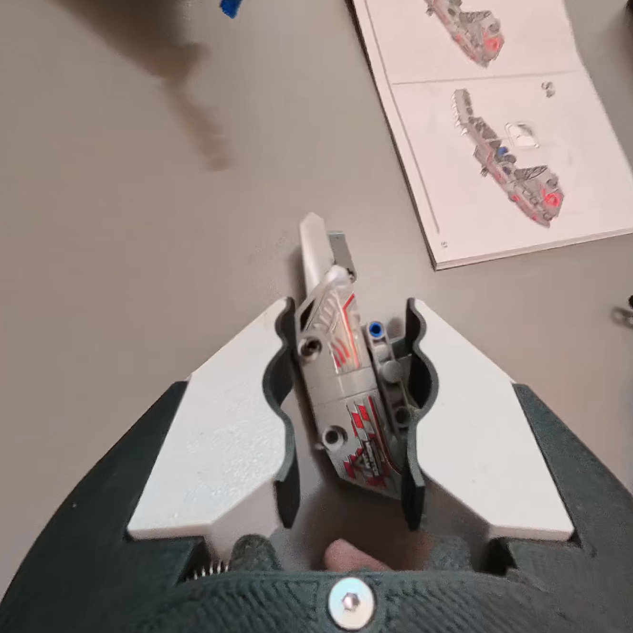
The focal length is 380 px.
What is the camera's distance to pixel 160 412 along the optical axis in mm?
86

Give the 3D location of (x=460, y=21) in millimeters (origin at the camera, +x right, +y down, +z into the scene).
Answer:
(80, -158, 210)

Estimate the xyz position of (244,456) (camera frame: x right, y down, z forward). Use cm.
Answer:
(-1.3, 2.7, 7.4)

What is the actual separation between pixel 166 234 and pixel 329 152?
0.080 meters

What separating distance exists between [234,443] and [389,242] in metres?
0.121

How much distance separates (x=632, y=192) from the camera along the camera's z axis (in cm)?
19.2

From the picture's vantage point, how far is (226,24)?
7.70 inches

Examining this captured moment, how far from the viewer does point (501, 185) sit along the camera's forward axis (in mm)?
184

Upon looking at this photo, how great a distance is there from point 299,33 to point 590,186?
0.166 meters

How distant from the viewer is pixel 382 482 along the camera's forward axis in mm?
125

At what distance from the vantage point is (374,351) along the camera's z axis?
139 mm

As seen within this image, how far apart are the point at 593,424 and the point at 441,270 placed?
0.311 feet

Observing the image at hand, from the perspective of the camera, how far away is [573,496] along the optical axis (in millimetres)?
61

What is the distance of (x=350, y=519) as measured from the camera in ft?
0.448

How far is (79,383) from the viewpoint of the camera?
0.143m

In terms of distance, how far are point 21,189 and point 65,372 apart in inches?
2.94

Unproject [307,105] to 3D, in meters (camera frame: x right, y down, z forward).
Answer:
(-0.002, -0.098, 0.187)
